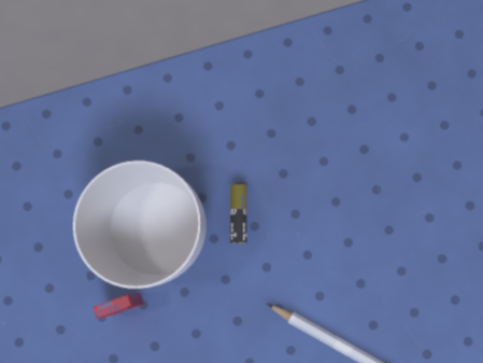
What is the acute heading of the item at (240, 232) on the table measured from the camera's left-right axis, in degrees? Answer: 90 deg.
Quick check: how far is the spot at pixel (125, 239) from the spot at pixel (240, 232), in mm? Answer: 99 mm.
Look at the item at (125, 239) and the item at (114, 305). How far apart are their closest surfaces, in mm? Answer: 8 mm.
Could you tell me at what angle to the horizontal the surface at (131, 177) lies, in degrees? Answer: 82 deg.
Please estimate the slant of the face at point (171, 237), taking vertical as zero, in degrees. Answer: 90 deg.
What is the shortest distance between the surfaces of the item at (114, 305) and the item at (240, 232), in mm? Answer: 87 mm.
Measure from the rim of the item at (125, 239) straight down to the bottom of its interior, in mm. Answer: 77 mm.
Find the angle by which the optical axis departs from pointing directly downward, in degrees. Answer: 8 deg.
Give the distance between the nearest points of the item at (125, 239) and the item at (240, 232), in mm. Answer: 21 mm.
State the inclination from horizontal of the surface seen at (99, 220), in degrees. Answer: 80 deg.
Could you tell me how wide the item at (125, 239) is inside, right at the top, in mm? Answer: 94 mm.
